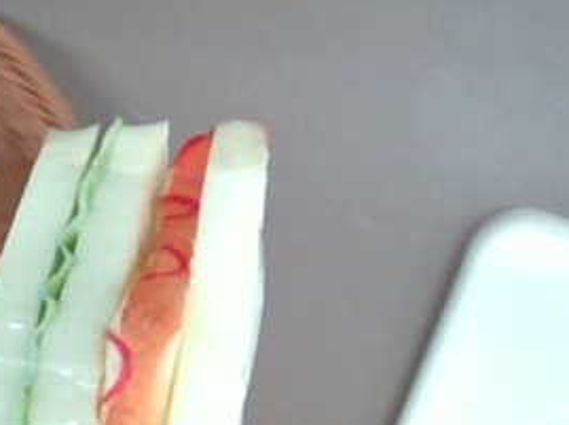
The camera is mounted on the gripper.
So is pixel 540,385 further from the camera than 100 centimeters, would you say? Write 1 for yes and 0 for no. 0
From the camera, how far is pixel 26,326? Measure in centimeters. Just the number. 13.9
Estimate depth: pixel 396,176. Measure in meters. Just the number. 0.513
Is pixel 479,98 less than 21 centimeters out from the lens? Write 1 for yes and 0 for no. 0
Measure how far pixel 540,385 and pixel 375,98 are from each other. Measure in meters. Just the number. 0.210
